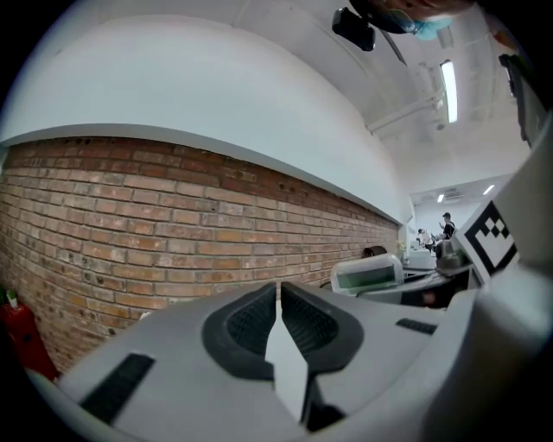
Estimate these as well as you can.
Report the depth value at the point at 308,199. In m, please. A rough figure will do.
Answer: 0.80 m.
Is the point at 352,131 nearer to the point the photo was taken from than the point at 333,116? Return a boolean.
Answer: False
Which of the two, the point at 339,202 or the point at 372,236, is further from the camera?
Answer: The point at 372,236.
Which is nearest the camera out of the point at 386,205 and the point at 166,259?
Answer: The point at 166,259.
